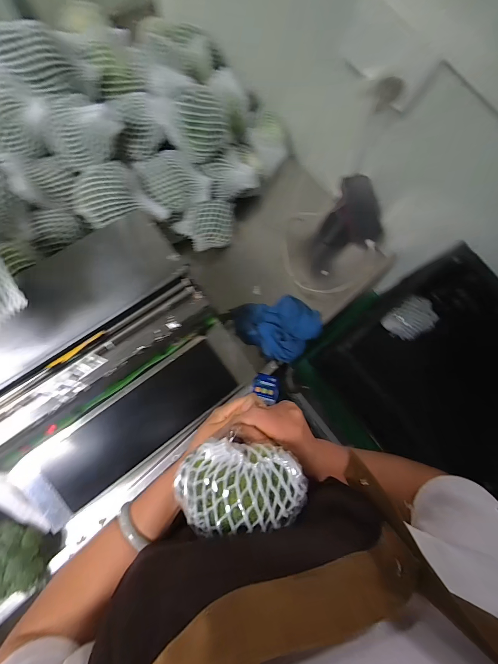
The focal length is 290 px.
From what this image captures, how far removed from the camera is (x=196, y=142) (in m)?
0.609

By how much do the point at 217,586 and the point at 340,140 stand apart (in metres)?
0.842

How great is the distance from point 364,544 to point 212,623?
0.126 metres

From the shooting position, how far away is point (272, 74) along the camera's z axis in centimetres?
79.9

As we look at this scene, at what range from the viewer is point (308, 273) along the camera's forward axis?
2.972ft

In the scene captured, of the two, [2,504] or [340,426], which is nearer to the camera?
[2,504]

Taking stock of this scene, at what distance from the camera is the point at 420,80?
50.0 cm

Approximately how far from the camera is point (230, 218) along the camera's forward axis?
0.715 metres

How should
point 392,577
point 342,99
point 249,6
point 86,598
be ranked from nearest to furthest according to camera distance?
point 392,577 → point 86,598 → point 342,99 → point 249,6

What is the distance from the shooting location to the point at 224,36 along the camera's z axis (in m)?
0.833

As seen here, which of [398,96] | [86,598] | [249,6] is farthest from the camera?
[249,6]

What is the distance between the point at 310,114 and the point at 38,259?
0.731 meters

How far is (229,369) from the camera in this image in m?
0.653

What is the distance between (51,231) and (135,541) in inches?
22.69

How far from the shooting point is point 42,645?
10.41 inches

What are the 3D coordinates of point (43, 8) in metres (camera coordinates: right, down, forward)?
(-0.498, -0.787, 0.714)

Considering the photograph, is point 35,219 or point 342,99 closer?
point 35,219

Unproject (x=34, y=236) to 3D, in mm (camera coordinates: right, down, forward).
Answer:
(-424, -189, 580)

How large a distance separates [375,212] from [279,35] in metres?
0.507

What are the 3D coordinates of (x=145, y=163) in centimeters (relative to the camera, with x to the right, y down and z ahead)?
(-22.4, -36.7, 64.0)

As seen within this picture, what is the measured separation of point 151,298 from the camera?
0.586 meters

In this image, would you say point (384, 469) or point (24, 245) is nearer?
point (384, 469)

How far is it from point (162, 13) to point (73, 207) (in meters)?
0.742
